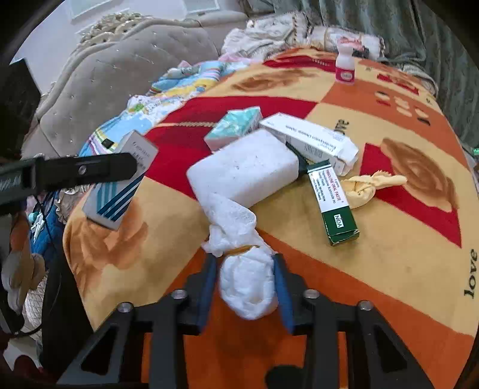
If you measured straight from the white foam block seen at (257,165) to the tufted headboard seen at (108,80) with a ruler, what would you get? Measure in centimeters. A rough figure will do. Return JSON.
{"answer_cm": 121}
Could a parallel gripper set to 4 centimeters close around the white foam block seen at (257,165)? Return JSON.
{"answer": false}
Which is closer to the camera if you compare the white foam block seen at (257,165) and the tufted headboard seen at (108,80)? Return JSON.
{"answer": "white foam block"}
